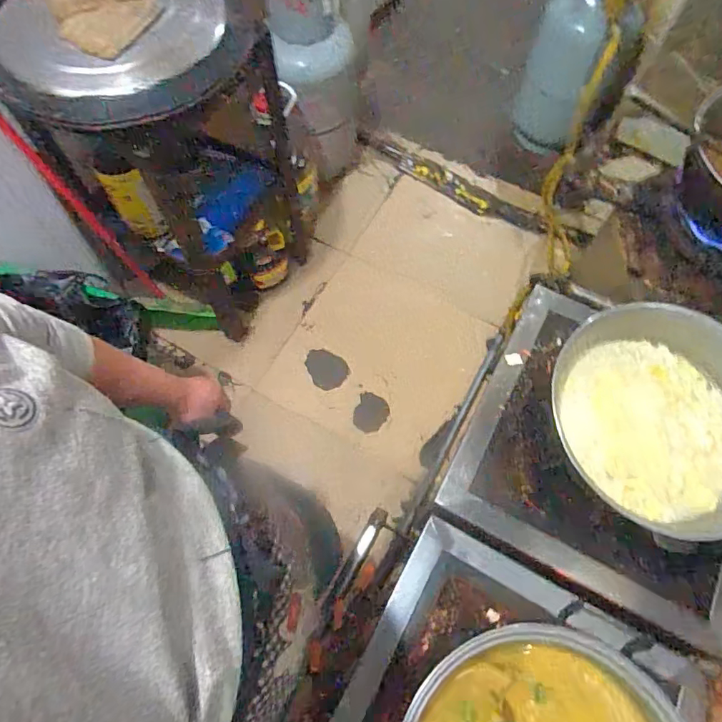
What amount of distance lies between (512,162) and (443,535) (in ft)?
5.040

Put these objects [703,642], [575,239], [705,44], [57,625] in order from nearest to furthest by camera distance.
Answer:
[57,625], [703,642], [705,44], [575,239]

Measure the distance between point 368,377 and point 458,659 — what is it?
102.3cm

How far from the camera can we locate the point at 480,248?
1.991 m

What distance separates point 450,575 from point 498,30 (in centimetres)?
172.8

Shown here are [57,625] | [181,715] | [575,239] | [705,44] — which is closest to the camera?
[57,625]

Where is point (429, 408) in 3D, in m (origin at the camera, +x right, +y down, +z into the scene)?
(0.227, 0.156, 1.634)

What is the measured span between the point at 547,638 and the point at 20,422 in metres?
0.840

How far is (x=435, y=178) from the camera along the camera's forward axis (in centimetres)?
206.1

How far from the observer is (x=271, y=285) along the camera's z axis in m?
1.757

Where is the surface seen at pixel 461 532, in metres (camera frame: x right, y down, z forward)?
(0.215, 0.367, 1.066)

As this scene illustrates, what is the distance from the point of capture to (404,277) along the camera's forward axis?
1.877 meters

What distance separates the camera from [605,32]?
5.144 feet

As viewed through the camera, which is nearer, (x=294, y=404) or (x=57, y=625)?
(x=57, y=625)

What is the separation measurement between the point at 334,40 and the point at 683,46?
1034mm

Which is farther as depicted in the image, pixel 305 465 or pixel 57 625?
pixel 305 465

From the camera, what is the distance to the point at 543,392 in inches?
44.07

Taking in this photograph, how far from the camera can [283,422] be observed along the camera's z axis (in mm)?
1653

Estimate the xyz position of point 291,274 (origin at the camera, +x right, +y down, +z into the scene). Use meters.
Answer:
(-0.256, -0.317, 1.828)

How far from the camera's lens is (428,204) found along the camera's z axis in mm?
2027

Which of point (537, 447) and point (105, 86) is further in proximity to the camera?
point (537, 447)

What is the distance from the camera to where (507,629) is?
797mm

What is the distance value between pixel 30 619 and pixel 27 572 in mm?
20
